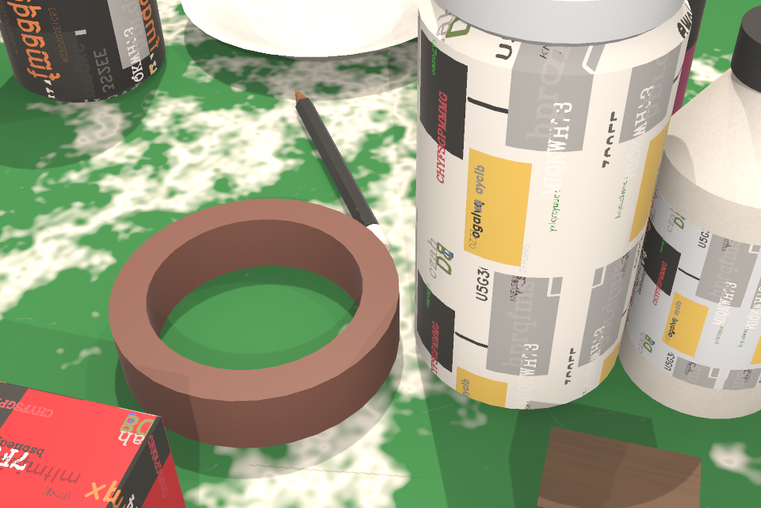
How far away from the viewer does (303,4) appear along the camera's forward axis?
1.757 ft

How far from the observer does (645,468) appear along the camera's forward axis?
26.0 centimetres

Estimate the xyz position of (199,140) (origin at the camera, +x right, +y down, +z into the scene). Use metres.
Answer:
(-0.085, -0.053, 0.445)

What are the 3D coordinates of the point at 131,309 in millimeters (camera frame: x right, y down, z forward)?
(-86, 19, 328)

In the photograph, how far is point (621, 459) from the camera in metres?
0.263

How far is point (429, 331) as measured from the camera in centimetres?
31.9

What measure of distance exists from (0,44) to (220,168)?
0.581 ft

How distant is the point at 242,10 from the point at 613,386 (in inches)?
12.25

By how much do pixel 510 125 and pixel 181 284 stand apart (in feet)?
0.548

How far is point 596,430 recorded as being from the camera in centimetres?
31.6

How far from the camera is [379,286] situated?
0.335 metres

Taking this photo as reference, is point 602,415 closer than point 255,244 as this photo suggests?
Yes

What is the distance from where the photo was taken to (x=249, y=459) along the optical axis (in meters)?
0.310

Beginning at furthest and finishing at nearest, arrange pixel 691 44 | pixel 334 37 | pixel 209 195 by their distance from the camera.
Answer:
pixel 334 37 > pixel 209 195 > pixel 691 44

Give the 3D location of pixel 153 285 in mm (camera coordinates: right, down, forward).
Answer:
(-82, 11, 341)

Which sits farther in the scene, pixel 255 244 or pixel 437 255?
pixel 255 244

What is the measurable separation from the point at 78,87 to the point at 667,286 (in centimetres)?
30.0

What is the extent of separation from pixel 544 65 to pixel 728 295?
100 mm

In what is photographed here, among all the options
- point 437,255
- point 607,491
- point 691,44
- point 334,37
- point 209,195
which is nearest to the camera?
point 607,491

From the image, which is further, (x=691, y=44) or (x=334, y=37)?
(x=334, y=37)

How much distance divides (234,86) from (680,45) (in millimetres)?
283

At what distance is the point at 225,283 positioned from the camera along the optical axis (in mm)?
372

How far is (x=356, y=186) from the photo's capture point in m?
0.403
